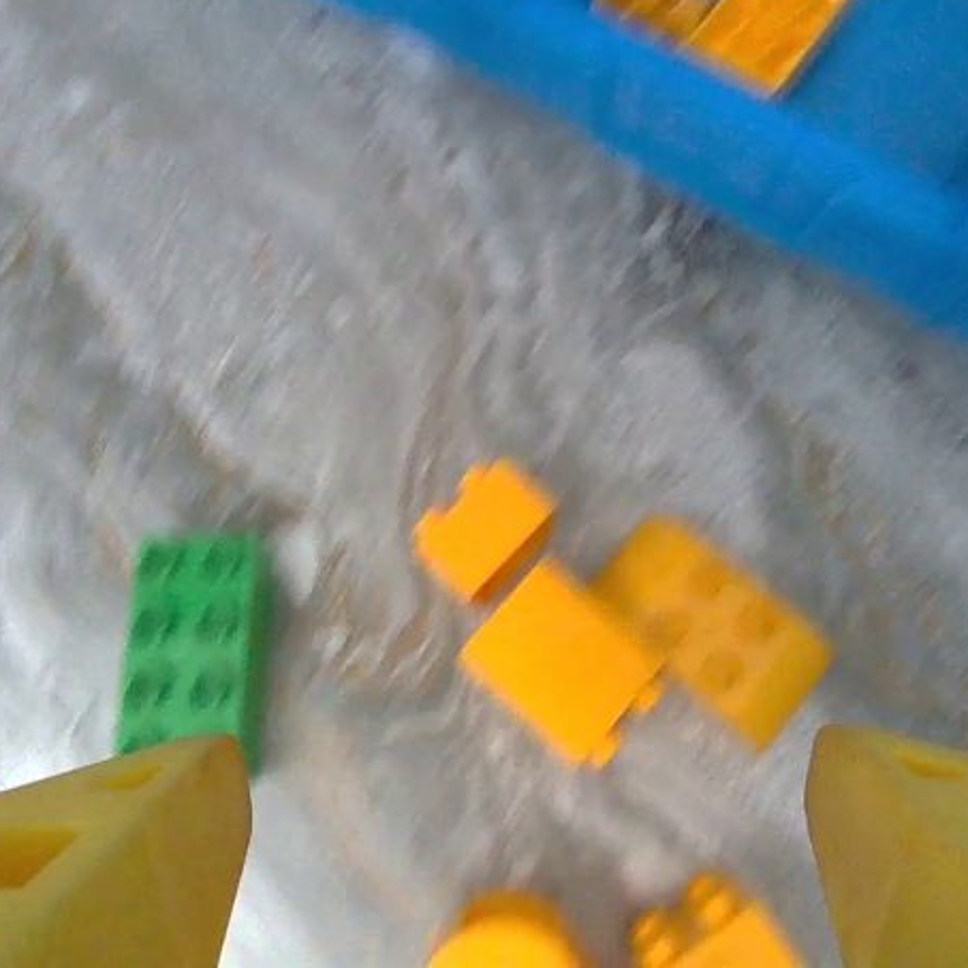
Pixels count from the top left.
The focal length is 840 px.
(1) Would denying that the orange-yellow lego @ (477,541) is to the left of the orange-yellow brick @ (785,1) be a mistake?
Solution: yes
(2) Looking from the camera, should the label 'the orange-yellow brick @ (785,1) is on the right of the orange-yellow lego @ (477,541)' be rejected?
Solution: no
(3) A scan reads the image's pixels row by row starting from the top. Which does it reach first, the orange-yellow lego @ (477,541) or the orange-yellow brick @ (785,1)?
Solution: the orange-yellow brick
